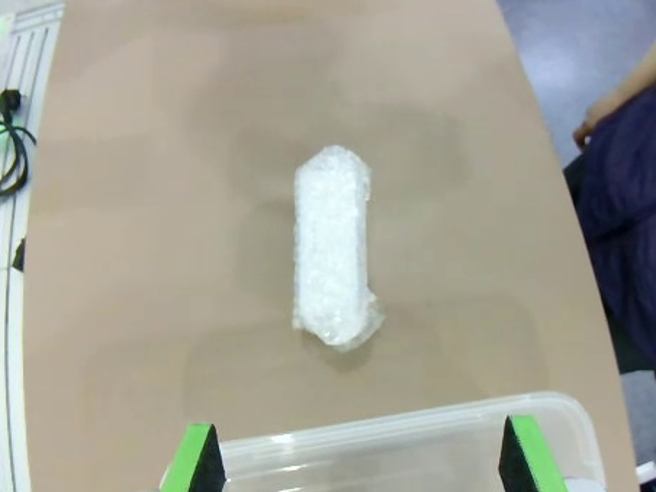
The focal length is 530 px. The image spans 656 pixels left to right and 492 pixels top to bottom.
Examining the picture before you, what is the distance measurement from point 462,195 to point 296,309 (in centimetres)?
22.5

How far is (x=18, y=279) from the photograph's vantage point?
2.114 ft

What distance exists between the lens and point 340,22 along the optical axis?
0.62 meters

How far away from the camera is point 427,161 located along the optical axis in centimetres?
55.1

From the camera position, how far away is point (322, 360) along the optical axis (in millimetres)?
475

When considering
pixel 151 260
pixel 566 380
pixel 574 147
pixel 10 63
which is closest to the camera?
pixel 566 380

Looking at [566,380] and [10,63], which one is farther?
[10,63]

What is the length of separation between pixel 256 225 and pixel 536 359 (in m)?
0.30

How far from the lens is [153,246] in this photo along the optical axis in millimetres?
516

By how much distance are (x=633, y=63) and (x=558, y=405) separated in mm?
2000

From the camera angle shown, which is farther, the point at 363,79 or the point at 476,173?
the point at 363,79

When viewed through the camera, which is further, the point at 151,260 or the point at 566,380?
the point at 151,260

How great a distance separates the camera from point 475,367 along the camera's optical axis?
18.55 inches

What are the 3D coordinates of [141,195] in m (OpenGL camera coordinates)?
(-0.197, 0.055, -0.537)

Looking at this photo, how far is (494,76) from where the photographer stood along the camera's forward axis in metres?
0.60

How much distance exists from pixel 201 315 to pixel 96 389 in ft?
0.42

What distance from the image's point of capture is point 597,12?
190.6 centimetres

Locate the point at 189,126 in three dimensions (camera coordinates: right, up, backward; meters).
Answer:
(-0.154, 0.133, -0.568)

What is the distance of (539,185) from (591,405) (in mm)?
239

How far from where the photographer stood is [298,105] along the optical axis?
1.894 feet

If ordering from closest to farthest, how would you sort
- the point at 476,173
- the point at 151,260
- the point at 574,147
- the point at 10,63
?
the point at 151,260 → the point at 476,173 → the point at 10,63 → the point at 574,147

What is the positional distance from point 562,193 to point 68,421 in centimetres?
56.2

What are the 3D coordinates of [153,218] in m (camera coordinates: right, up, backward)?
(-0.180, 0.030, -0.528)
